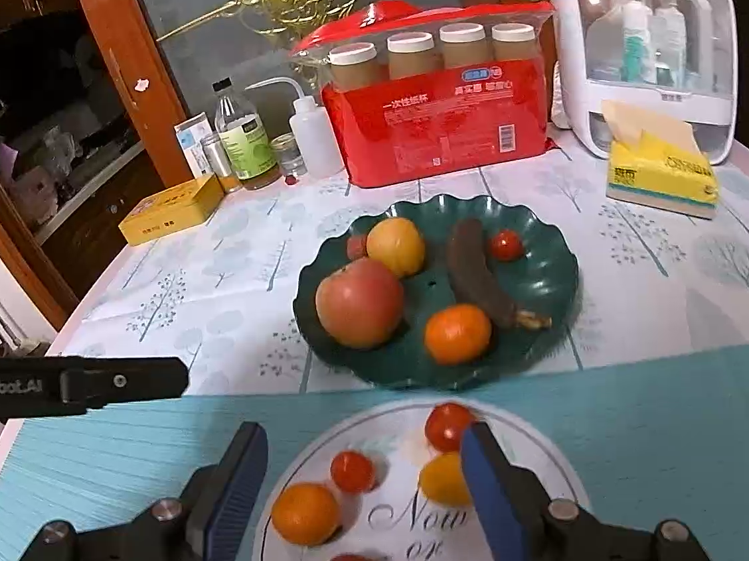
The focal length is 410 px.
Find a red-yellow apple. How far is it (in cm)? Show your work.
Location: (360, 302)
Edge pixels: (324, 329), (400, 281)
Apparent size = √((400 - 324)² + (329 - 281)²) = 90 px
Real size ≈ 6.6 cm
Distance from the camera = focal length · real size / apparent size = 410 · 6.6 / 90 = 30.1 cm
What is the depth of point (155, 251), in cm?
59.0
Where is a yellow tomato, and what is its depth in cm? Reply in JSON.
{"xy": [442, 479], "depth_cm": 20.6}
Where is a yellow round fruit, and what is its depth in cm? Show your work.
Location: (396, 247)
Edge pixels: (373, 227), (424, 263)
Apparent size = √((424 - 373)² + (263 - 227)²) = 62 px
Real size ≈ 5.5 cm
Distance from the camera = focal length · real size / apparent size = 410 · 5.5 / 62 = 36.4 cm
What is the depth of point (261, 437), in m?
0.114
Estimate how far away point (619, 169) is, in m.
0.353
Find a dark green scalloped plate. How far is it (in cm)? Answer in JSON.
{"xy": [555, 292], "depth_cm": 28.8}
